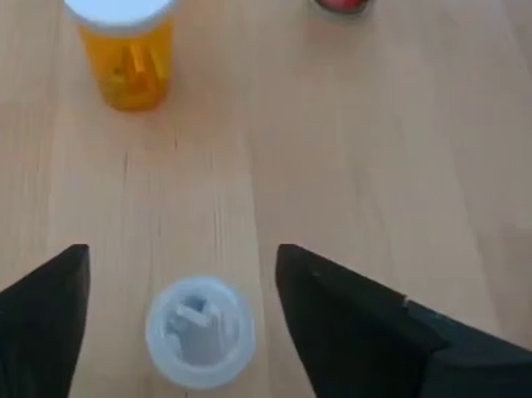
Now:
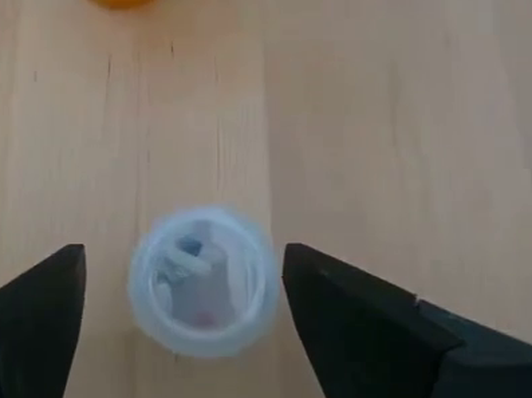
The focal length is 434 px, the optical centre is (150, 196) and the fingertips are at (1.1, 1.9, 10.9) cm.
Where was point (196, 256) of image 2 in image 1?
[198, 311]
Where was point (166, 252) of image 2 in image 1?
[174, 309]
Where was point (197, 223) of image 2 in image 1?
[197, 287]
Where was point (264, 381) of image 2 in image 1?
out of view
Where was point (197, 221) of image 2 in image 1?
[197, 286]
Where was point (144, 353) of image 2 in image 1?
[159, 393]
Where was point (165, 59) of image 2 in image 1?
[170, 153]
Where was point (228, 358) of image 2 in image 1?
[225, 387]
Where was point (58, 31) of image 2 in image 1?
[85, 131]
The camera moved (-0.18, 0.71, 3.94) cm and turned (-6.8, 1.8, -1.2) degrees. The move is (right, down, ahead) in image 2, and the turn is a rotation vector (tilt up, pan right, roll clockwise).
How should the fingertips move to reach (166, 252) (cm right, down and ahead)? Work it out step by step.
Same point in image 1: (174, 309)
Lens distortion: small, but the shift is too small to rely on once the turn is undone
Depth ≈ 9.4 cm
Right of the camera = (x - centre x) × depth / focal length = (166 - 150) × 9.4 / 434 = 0.3 cm
Down from the camera = (y - centre y) × depth / focal length = (252 - 196) × 9.4 / 434 = 1.2 cm
Offset = (right, down, depth) - fingertips = (0.3, 1.2, 9.4) - (1.1, 1.9, 10.9) = (-0.8, -0.7, -1.5) cm
Between the fingers? maybe
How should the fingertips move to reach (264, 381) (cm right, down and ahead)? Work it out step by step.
Same point in image 1: out of view, so can't triangulate
Depth ≈ 14.2 cm
Right of the camera = (x - centre x) × depth / focal length = (264 - 150) × 14.2 / 434 = 3.7 cm
Down from the camera = (y - centre y) × depth / focal length = (381 - 196) × 14.2 / 434 = 6.1 cm
Offset = (right, down, depth) - fingertips = (3.7, 6.1, 14.2) - (1.1, 1.9, 10.9) = (2.6, 4.2, 3.3) cm
Between the fingers? no
